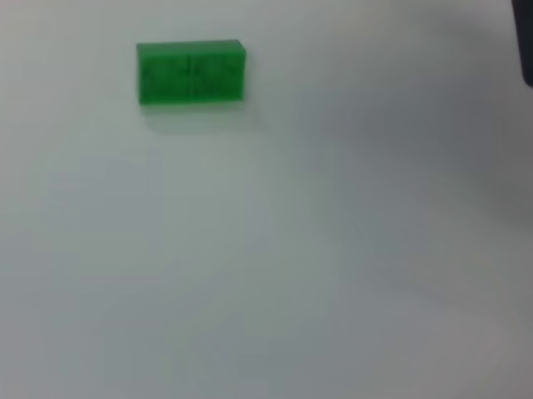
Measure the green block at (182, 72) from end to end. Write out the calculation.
True size ≈ 3.1 cm
Edges: (139, 74), (244, 70)
Size in pixels = √((244 − 139)² + (74 − 70)²) = 105 px
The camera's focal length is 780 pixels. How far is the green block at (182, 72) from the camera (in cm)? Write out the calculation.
Depth = focal length × true size ÷ size in pixels = 780 × 3.1 ÷ 105 = 23.0 cm
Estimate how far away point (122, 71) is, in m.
0.23
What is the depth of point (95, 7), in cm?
24.2
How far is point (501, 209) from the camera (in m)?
0.23
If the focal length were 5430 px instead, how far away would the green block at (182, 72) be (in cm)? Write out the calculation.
Depth = focal length × true size ÷ size in pixels = 5430 × 3.1 ÷ 105 = 160.3 cm
